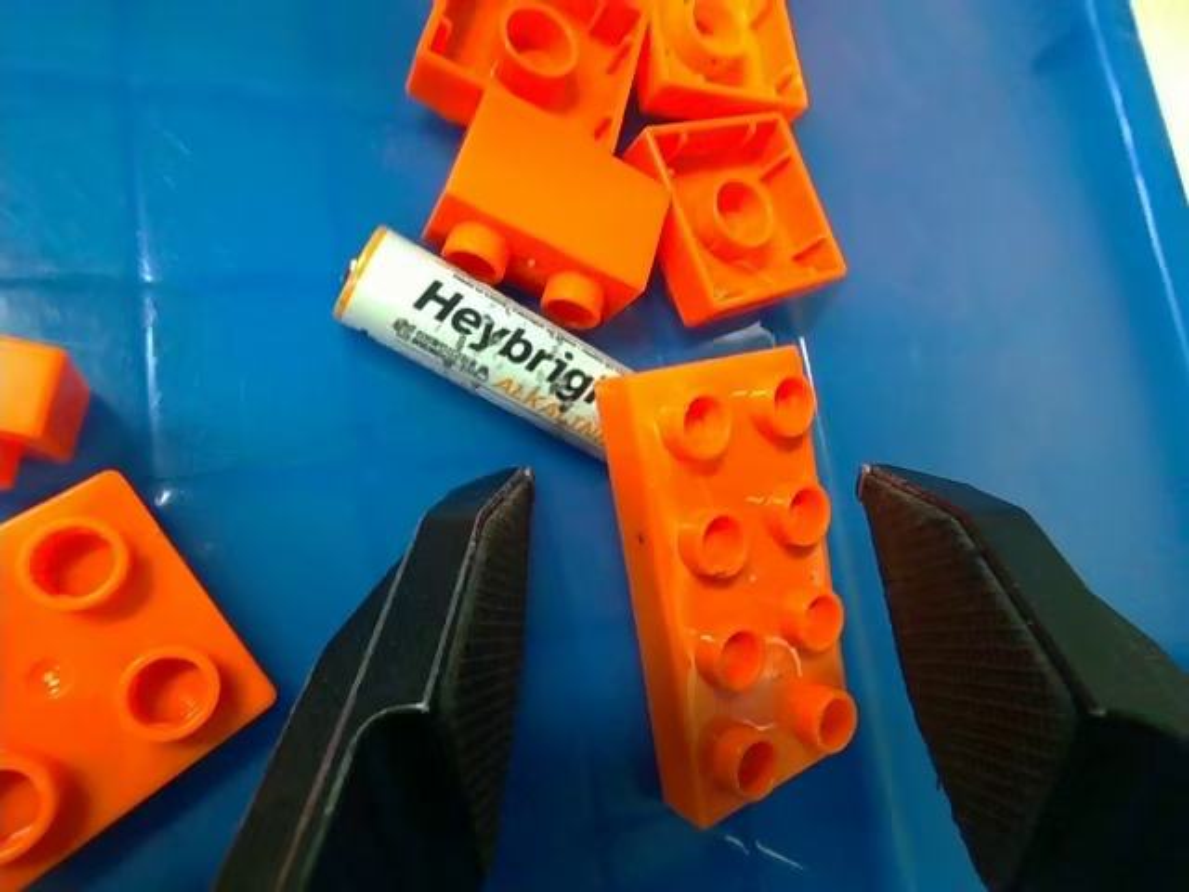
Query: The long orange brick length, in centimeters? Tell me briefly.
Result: I'd put the long orange brick at 5.7cm.
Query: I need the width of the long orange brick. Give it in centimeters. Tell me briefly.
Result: About 2.9cm, judging by the image.
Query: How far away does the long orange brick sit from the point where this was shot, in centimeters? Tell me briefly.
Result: Approximately 10.0cm.
